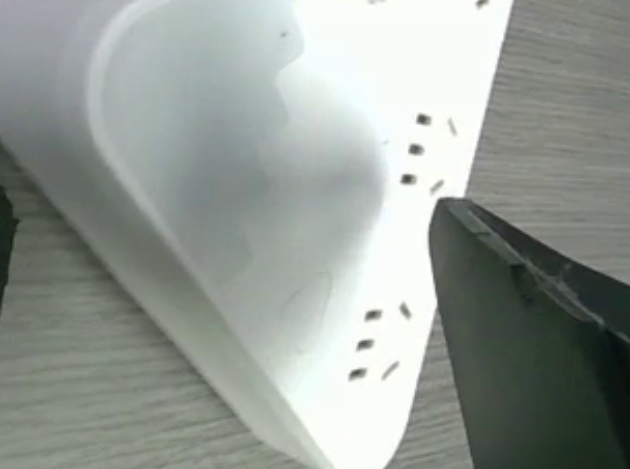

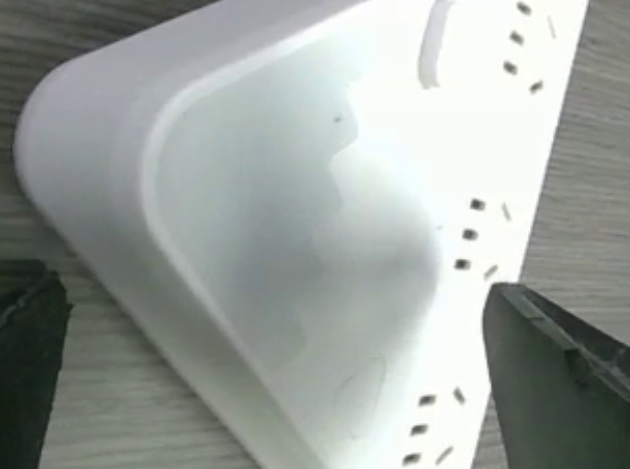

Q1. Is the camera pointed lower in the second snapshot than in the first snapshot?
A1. No.

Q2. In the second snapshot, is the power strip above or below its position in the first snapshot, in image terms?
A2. Below.

